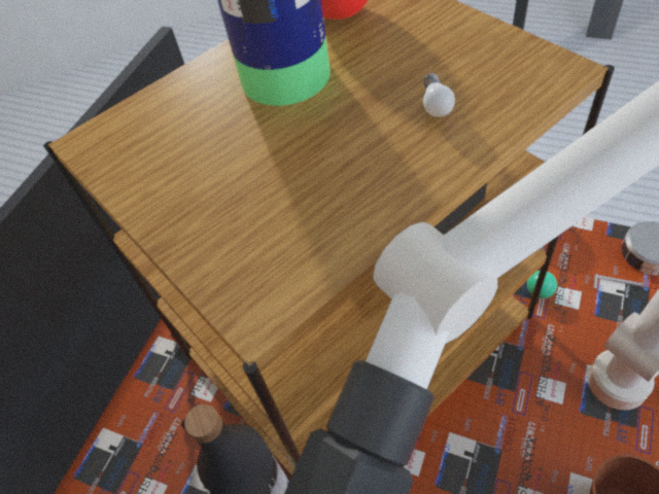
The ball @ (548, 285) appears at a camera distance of 0.871 m.
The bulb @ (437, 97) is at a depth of 0.496 m.
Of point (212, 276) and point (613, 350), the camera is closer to point (212, 276).
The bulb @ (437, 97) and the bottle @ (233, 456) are 0.388 m apart.
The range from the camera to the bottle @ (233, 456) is 0.576 m.
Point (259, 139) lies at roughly 0.524 m from the camera.
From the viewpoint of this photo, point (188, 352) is 0.892 m away.
